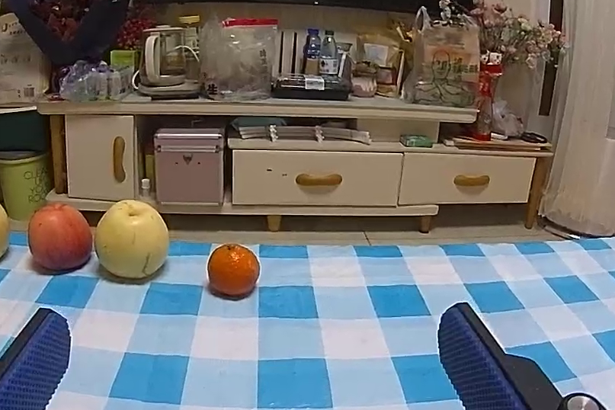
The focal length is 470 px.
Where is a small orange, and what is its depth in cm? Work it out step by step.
Position in the image: (232, 269)
Edge pixels: (233, 243), (233, 299)
Size in the image = 299 - 243 = 56 px
Real size ≈ 5.5 cm
Distance = focal length · real size / size in the image = 470 · 5.5 / 56 = 46.2 cm
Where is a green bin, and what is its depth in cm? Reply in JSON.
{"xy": [23, 181], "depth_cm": 154.7}
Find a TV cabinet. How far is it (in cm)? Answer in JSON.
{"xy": [293, 166], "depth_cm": 147.3}
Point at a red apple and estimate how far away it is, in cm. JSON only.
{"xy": [59, 236], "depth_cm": 46.2}
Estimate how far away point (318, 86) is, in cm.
148.6
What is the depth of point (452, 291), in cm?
45.7
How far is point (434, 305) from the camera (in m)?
0.435
